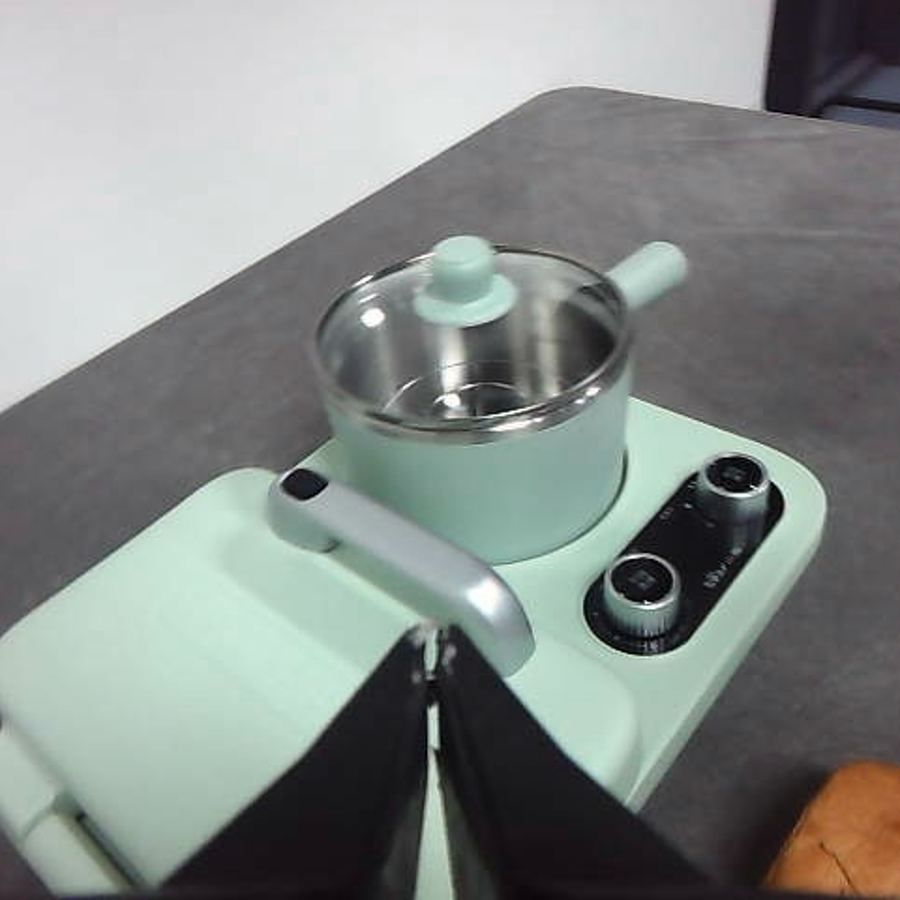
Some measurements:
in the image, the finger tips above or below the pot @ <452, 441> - below
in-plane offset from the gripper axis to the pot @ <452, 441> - right: 0.008 m, down: 0.054 m
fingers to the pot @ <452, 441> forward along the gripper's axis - 0.240 m
